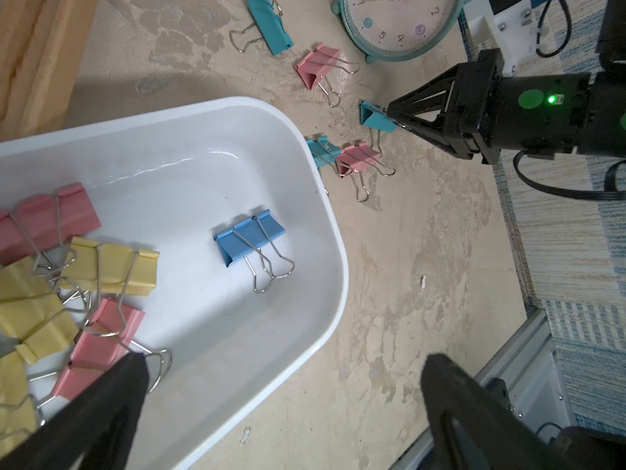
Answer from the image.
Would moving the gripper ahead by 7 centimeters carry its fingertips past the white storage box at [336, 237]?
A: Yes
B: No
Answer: B
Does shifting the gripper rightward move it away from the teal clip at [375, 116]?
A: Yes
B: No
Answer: B
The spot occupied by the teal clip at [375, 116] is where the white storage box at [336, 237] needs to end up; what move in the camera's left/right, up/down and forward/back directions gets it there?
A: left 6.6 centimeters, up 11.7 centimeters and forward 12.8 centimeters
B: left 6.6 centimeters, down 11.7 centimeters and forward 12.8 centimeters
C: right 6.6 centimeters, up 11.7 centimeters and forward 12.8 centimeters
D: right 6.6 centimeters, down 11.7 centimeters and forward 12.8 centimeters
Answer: C
